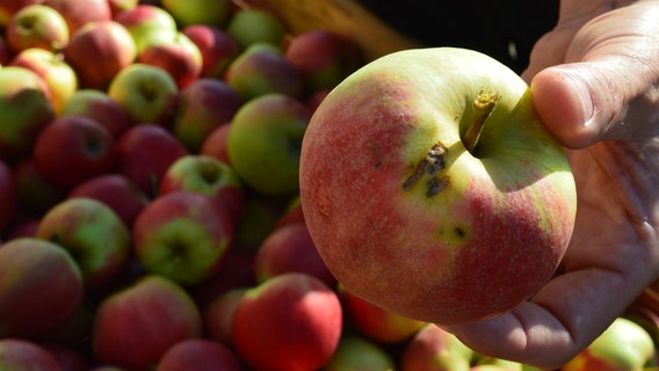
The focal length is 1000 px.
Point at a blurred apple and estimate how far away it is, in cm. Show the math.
Location: (268, 143)
Endpoints: (265, 194), (272, 94)
Size in pixels = √((272 - 265)² + (194 - 94)²) = 100 px
Physical size ≈ 6.3 cm
Depth = focal length × physical size / size in pixels = 1000 × 6.3 / 100 = 63.0 cm
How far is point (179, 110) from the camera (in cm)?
71.0
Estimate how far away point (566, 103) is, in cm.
36.5
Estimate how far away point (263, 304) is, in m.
0.52
